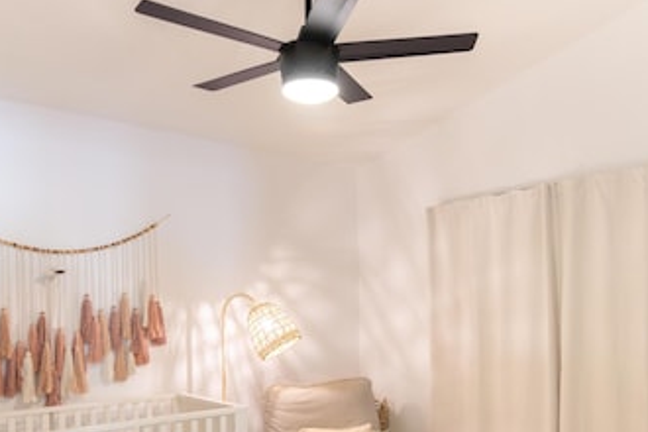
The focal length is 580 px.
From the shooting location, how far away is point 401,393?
4.02m

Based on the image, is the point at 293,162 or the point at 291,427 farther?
the point at 293,162

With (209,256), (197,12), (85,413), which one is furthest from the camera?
(209,256)

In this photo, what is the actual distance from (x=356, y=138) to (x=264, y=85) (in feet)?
3.36

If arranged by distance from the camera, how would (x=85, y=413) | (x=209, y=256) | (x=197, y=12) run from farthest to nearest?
(x=209, y=256) → (x=85, y=413) → (x=197, y=12)

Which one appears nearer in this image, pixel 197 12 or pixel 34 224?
pixel 197 12

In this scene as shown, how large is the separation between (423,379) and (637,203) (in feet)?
6.15

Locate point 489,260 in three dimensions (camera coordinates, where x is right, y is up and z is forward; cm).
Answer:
(99, -27, 336)

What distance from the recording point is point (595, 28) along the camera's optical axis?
2979mm

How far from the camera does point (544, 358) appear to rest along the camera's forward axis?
9.78 feet

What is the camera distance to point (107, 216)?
3513 mm

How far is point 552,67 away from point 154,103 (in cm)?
221

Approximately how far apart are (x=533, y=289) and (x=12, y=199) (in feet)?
9.39

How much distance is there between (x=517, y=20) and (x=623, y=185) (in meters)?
0.94

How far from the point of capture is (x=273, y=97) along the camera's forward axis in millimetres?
3335

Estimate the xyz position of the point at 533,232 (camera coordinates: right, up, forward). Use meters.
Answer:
(1.16, -0.10, 3.14)

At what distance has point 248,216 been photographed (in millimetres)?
4086

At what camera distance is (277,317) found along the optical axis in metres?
3.22

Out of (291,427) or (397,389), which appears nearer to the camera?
(291,427)

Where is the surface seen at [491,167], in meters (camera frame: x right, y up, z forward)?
(1.03, 0.28, 3.51)

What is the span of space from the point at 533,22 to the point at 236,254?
2298mm

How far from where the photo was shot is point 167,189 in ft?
12.4

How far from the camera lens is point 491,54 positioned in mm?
3076
